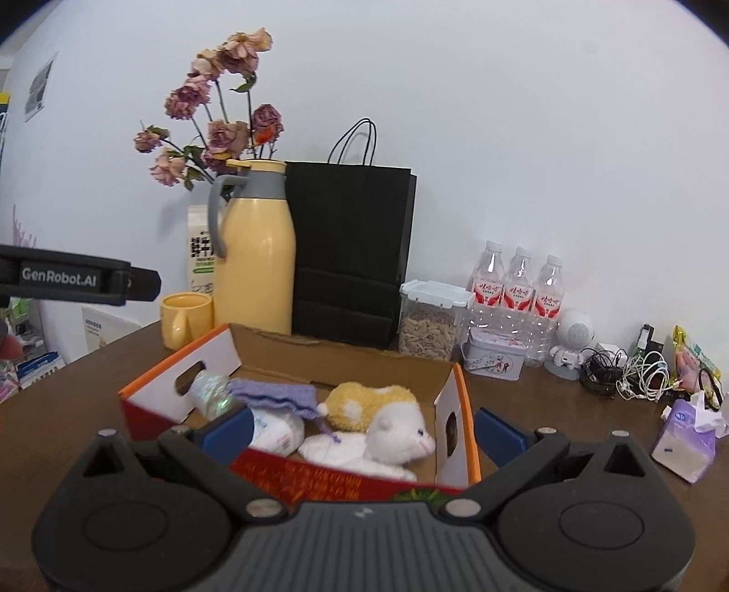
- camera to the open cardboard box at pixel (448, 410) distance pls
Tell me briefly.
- I'd estimate 38.1 cm.
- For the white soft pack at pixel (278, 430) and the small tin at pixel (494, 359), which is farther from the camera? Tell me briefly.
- The small tin is farther.
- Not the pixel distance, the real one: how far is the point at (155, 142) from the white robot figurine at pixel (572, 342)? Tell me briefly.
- Estimated: 95.7 cm.
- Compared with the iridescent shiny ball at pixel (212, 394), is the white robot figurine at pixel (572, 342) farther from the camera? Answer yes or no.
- Yes
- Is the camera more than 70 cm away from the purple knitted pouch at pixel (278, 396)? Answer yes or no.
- No
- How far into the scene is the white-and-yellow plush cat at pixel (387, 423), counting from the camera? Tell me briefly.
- It's roughly 30.0 cm from the lens.
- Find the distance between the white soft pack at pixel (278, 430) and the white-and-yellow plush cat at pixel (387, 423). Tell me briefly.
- 10.2 cm or so.
